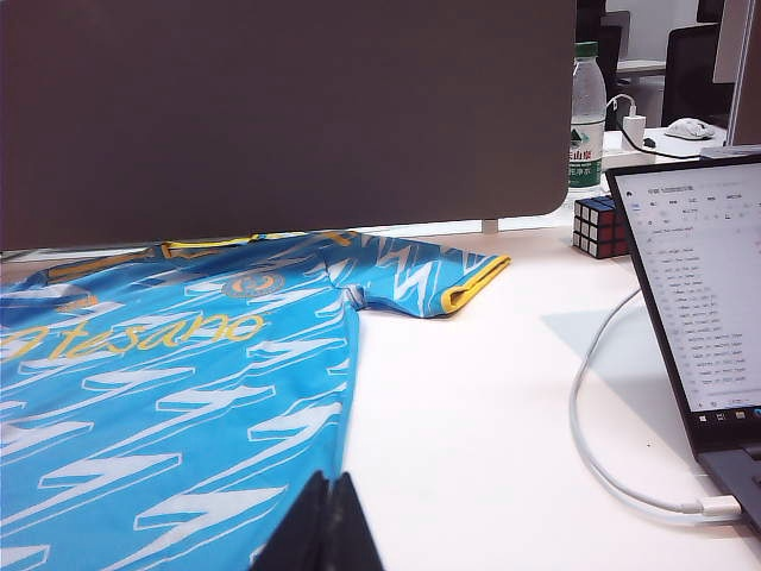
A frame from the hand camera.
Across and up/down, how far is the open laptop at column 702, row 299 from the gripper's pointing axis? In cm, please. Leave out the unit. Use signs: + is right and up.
(21.3, -11.6)

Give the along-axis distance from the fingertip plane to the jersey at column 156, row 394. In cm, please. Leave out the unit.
27.1

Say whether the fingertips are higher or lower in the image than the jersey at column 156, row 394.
Lower.

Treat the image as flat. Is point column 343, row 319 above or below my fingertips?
Above.

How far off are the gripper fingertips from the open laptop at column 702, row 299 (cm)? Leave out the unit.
34.6

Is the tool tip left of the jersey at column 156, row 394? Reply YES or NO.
NO.

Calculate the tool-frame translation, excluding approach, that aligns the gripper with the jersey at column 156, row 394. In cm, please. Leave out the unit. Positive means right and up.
(-18.9, -23.2)

